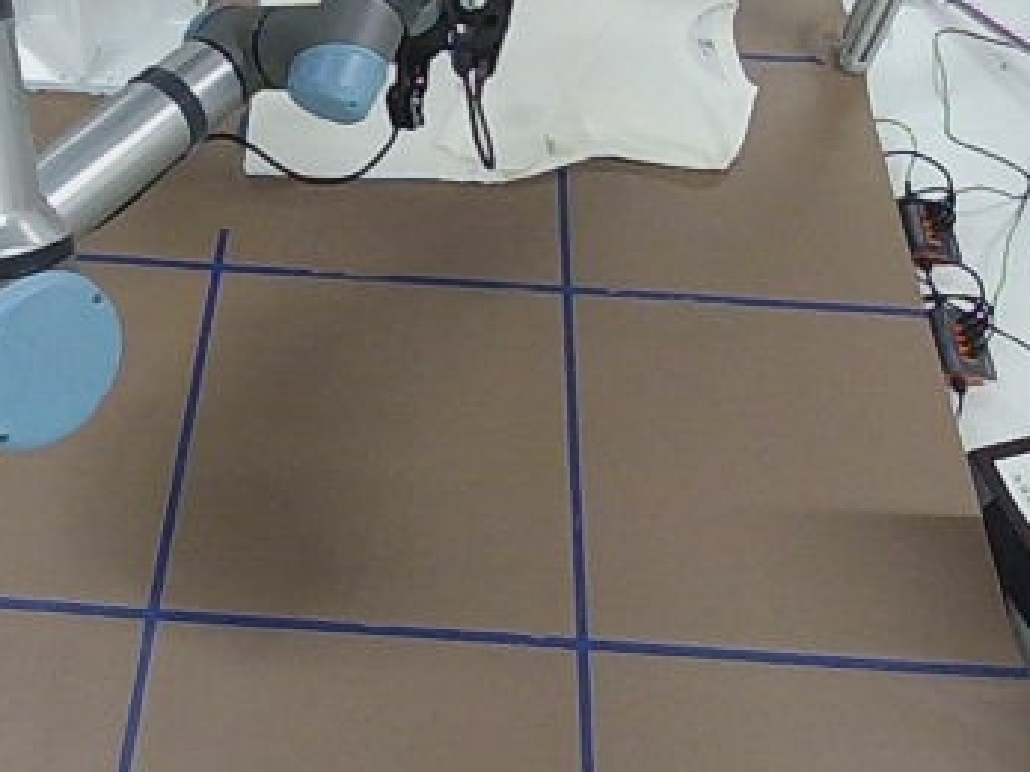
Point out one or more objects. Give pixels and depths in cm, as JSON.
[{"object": "small orange-black electronics module", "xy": [930, 227], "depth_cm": 137.8}]
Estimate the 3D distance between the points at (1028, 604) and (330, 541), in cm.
71.3
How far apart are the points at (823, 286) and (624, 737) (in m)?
0.571
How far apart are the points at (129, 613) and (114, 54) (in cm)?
74.4
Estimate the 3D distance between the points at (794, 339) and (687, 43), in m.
0.474
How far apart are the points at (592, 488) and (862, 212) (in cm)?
51.0
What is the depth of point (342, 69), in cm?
87.3
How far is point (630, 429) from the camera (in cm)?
113.5
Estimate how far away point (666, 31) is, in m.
1.490
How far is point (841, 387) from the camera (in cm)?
116.5
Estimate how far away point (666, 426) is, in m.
1.141
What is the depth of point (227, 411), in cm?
114.7
